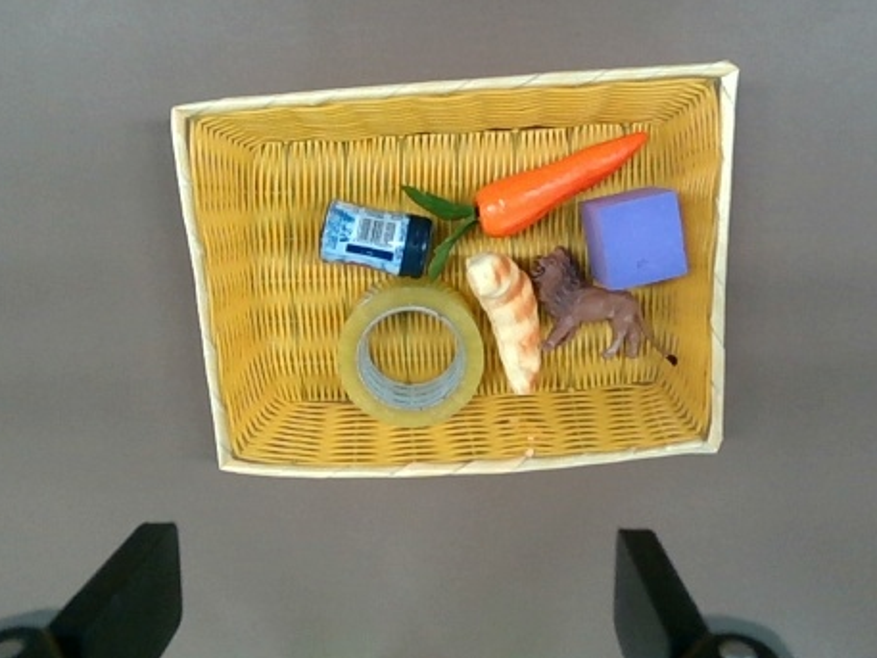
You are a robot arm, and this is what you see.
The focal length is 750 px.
Operator: If this photo were turned upside down, which would then appear lower in it: the tape or the toy carrot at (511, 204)?
Robot: the toy carrot
Operator: Rotating the picture 90 degrees counterclockwise, which would sit farther left, the tape or the small blue-labelled bottle at (392, 242)?
Robot: the small blue-labelled bottle
